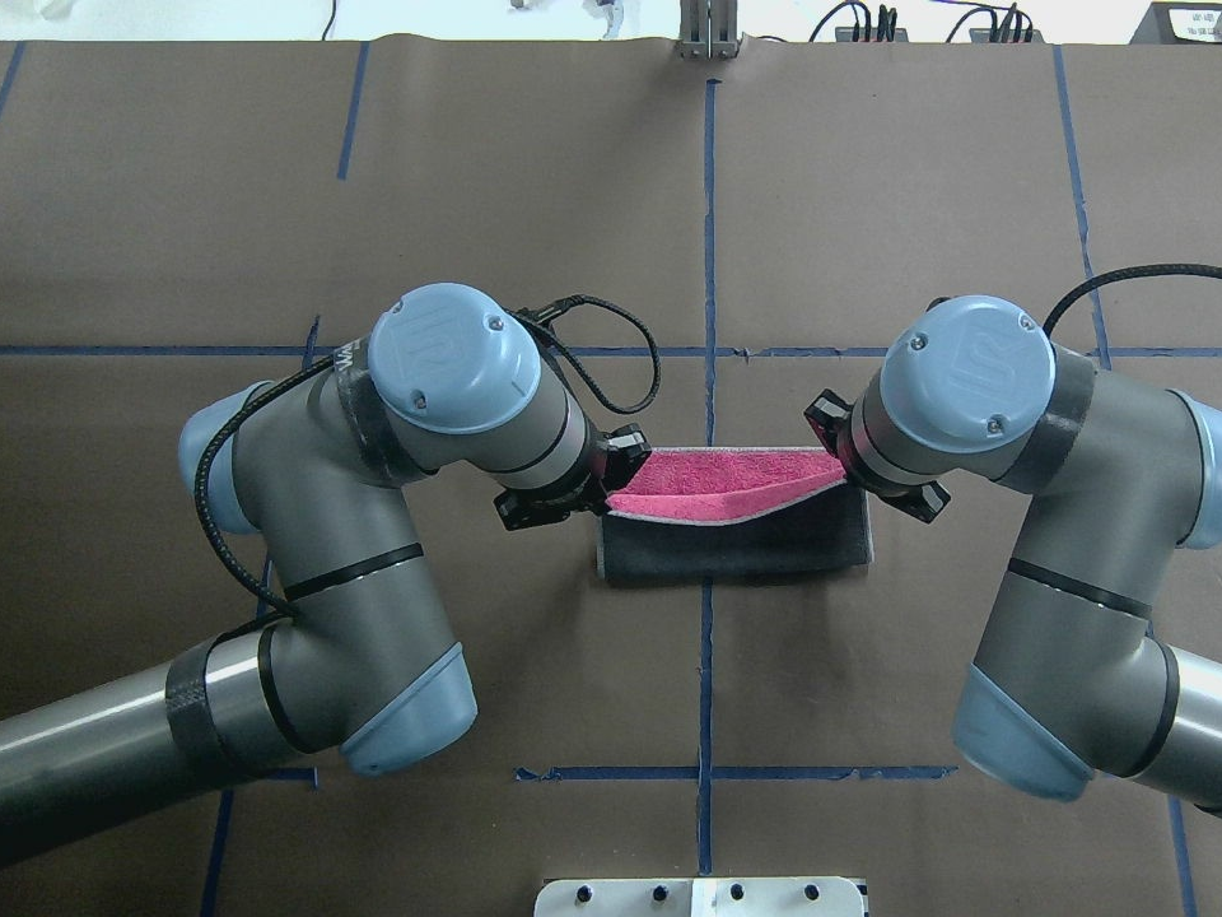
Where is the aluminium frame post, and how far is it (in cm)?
(708, 28), 99.2 cm
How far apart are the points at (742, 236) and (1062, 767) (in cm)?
65.1
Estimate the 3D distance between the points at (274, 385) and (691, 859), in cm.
49.6
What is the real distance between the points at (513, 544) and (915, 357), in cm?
50.9
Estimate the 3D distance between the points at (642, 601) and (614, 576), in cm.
3.5
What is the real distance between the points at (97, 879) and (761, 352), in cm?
72.5
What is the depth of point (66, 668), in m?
0.78
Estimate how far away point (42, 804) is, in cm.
44.6
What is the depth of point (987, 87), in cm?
102.1
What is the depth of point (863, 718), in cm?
77.2
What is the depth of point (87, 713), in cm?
45.7
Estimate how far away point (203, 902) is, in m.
0.71
